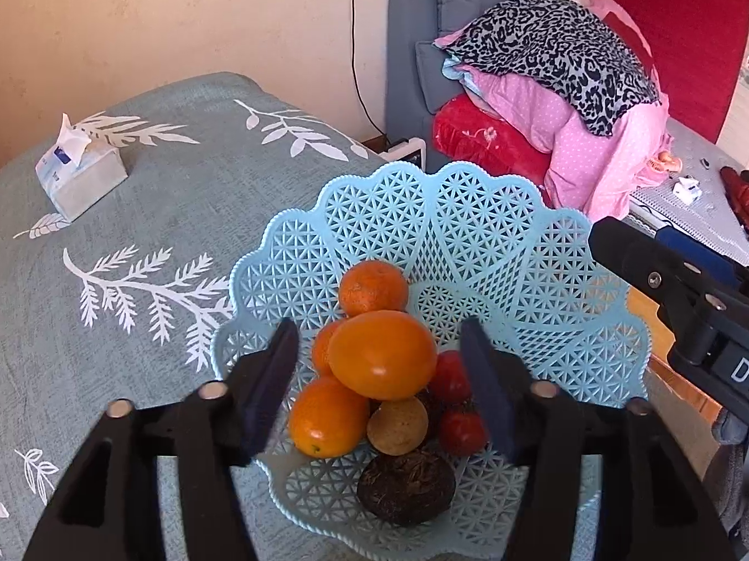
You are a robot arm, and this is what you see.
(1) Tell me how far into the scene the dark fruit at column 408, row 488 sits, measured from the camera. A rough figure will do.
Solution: 4 in
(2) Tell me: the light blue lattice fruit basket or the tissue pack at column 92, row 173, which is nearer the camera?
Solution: The light blue lattice fruit basket
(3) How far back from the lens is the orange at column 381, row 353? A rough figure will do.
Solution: 5 in
